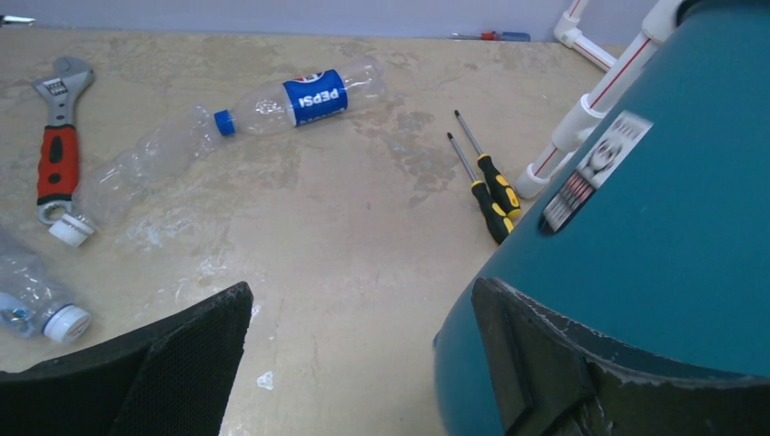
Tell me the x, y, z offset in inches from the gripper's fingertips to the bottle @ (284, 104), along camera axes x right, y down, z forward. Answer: -5.1, -6.8, 14.2
